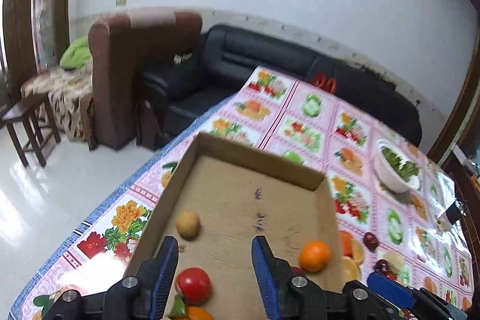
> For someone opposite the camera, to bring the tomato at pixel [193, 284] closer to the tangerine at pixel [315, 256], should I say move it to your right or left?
Left.
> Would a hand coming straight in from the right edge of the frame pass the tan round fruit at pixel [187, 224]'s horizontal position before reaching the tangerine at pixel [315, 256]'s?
No.
